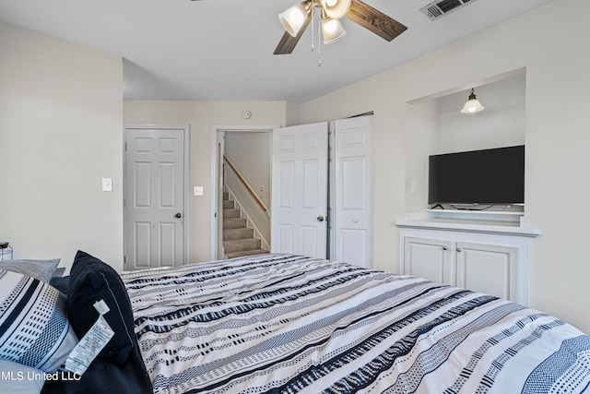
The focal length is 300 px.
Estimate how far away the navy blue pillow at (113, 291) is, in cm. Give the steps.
Opposite edges: (89, 254), (107, 361)
Actual size ≈ 30.2 cm
Apparent size = sqrt((107 - 89)^2 + (361 - 254)^2) = 109 px
Distance from the camera = focal length * actual size / apparent size = 300 * 30.2 / 109 = 83.1 cm
